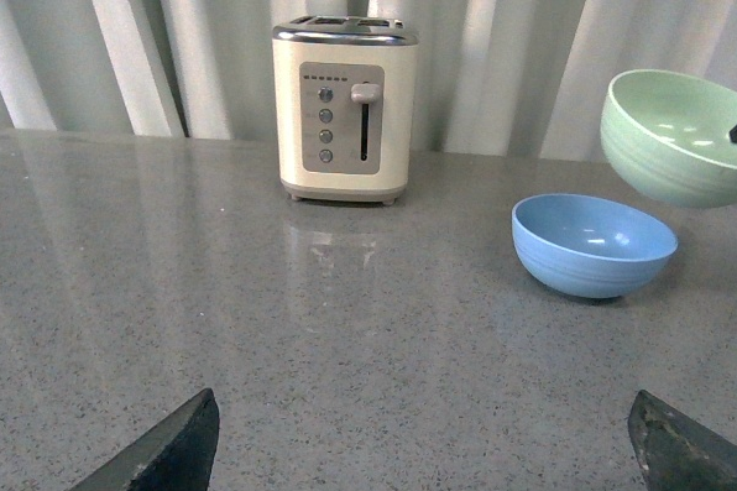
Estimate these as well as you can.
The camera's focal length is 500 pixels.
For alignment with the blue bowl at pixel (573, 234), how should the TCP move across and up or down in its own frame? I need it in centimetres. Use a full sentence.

It's 18.7 centimetres right and 11.2 centimetres down in the gripper's frame.

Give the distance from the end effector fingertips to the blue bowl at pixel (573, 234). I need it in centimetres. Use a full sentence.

Measured at the fingertips, my distance to the blue bowl is 43.1 centimetres.

